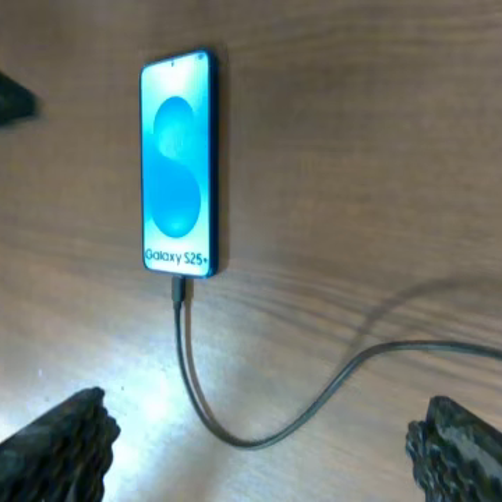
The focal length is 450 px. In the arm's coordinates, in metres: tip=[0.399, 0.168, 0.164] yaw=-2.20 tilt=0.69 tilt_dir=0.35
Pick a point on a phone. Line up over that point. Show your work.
Phone: pixel (177, 89)
Going straight down, the gripper lands at: (457, 299)
Gap right in the image ≈ -0.194 m
Gap up in the image ≈ 0.136 m
Image right, in the arm's axes = (cos(yaw), sin(yaw)) = (cos(-2.20), sin(-2.20)) = (-0.589, -0.808)
Image up, in the arm's axes = (-sin(yaw), cos(yaw)) = (0.808, -0.589)
Move = gap right × image right + gap up × image up = -0.194 × (-0.589, -0.808) + 0.136 × (0.808, -0.589) = (0.224, 0.077) m
Target = tip + move = (0.399, 0.168) + (0.224, 0.077) = (0.623, 0.245) m
Length of the move = √(0.224² + 0.077²) = 0.237 m
Already lined up (within 0.02 m)? 0.237 ≥ 0.02, so no
